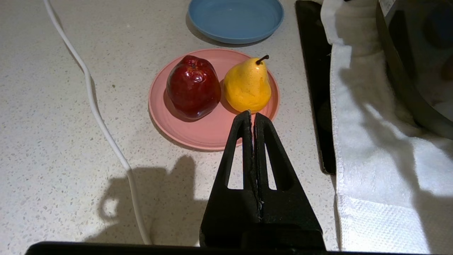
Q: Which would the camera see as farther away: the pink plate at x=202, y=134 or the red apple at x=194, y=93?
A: The pink plate.
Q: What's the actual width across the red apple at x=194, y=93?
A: My estimate is 6.8 cm.
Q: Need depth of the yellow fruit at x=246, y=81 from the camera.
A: 30.6 cm or so.
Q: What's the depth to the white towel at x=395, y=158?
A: 31.9 cm from the camera.
